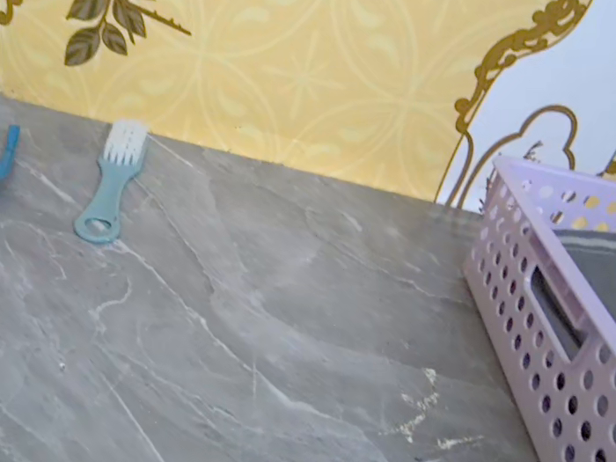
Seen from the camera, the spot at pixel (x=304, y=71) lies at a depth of 53.2 cm.
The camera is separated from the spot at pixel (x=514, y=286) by 38.4 cm.
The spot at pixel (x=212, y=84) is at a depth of 52.9 cm.
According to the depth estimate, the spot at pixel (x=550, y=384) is 32.7 cm from the camera.
